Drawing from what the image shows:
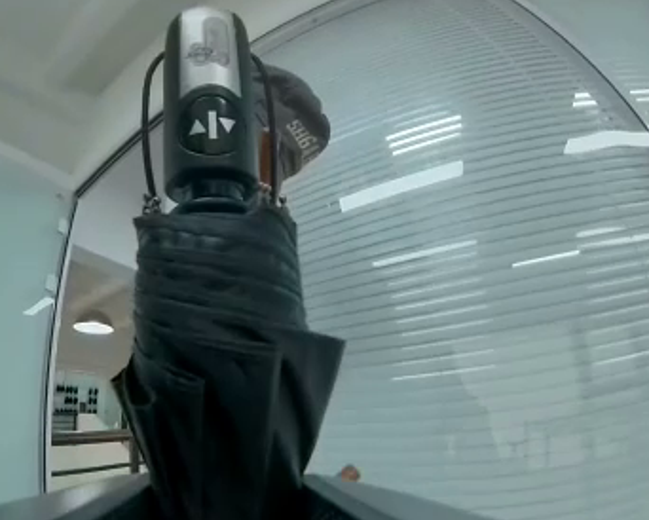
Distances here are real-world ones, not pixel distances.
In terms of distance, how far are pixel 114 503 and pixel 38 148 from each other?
6.750ft

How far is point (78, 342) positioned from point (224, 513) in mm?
3866

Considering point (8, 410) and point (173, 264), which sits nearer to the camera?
point (173, 264)

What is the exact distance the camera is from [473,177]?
496 millimetres

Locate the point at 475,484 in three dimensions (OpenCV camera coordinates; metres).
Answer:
(0.227, 0.275, 0.314)

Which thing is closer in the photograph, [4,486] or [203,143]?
[203,143]

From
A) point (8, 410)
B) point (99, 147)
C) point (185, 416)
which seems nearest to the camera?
point (185, 416)

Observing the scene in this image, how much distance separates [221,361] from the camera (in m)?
0.067

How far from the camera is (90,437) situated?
1011 millimetres

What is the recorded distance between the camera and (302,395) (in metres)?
0.081

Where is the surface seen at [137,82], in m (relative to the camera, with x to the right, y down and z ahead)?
(-0.946, -1.089, 1.361)

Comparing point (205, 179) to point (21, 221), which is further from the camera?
point (21, 221)

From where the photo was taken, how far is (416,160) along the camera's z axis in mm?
548

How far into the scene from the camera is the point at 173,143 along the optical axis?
0.098m

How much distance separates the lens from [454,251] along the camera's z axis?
459 mm

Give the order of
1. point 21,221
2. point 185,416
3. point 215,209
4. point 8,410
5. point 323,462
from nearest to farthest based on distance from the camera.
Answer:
point 185,416
point 215,209
point 323,462
point 8,410
point 21,221

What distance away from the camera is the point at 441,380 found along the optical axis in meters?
0.390

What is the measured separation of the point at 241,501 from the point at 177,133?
0.131m

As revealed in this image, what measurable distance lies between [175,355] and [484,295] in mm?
445

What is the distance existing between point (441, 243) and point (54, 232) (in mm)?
1602

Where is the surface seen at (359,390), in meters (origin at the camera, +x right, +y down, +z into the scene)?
(0.061, 0.191, 0.417)

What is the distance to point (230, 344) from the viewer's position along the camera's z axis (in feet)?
0.226

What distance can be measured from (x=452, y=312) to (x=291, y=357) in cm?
39.9
